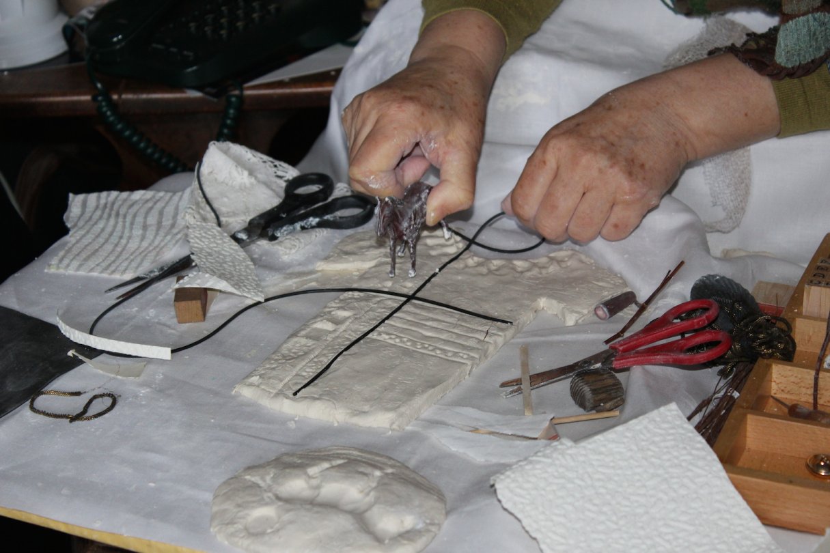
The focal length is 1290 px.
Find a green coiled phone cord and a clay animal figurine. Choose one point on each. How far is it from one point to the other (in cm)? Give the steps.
Green coiled phone cord: pixel (147, 143), depth ~ 117.7 cm
Clay animal figurine: pixel (404, 221), depth ~ 83.6 cm
Offset in the image plane ~ 25.2 cm
Depth offset = 117.7 - 83.6 = 34.1 cm
Straight-line distance = sqrt(offset in the image plane**2 + depth offset**2) = sqrt(25.2**2 + 34.1**2) = 42.4 cm
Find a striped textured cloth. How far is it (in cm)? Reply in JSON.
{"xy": [121, 231], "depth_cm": 93.5}
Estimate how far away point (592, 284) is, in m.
0.849
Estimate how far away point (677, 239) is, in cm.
87.0
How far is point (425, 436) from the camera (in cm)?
73.6
